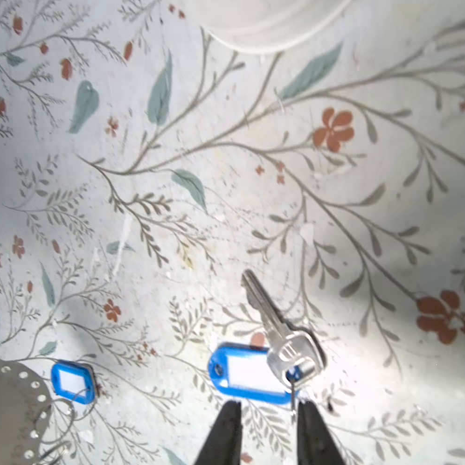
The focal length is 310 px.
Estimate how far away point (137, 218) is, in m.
0.17
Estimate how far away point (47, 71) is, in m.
0.19
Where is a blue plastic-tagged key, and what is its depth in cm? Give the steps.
Location: (240, 373)
Opposite edges: (246, 397), (255, 348)
Size in the image = √((255 − 246)² + (397 − 348)²) = 50 px
Physical size ≈ 2.5 cm
Distance = focal length × physical size ÷ size in the image = 310 × 2.5 ÷ 50 = 15.5 cm
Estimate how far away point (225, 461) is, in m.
0.07
